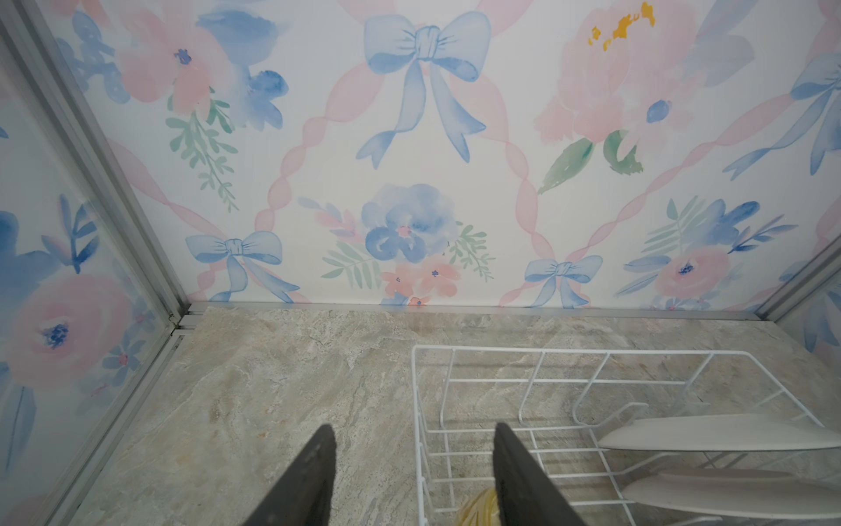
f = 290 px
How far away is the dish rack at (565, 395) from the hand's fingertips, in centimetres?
About 43.5 centimeters.
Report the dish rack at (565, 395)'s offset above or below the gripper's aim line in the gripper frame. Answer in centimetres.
Down by 26.8 centimeters.
